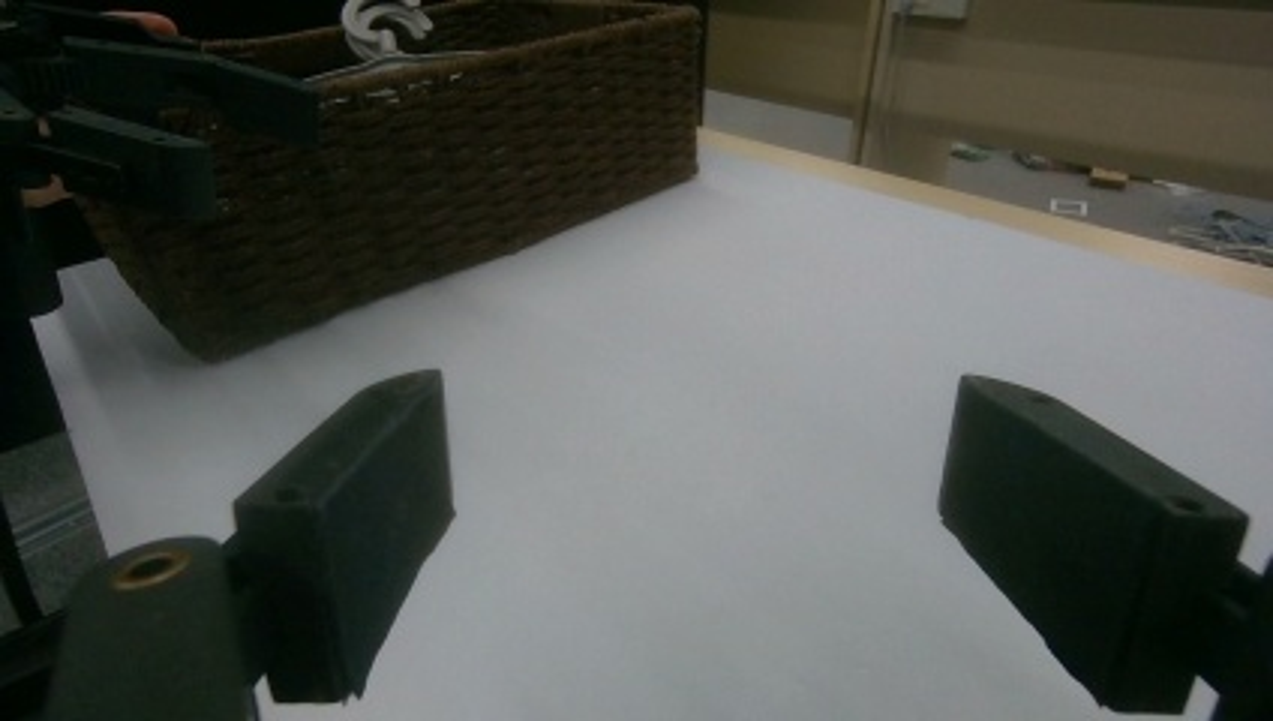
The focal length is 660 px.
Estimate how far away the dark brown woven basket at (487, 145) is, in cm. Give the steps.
Real size ≈ 11.9 cm
Opposite edges: (376, 75), (458, 269)
Apparent size = √((458 − 376)² + (269 − 75)²) = 211 px
Depth = focal length × real size ÷ apparent size = 660 × 11.9 ÷ 211 = 37.2 cm
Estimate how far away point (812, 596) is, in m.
0.22
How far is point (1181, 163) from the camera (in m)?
1.32
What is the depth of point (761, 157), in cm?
61.0
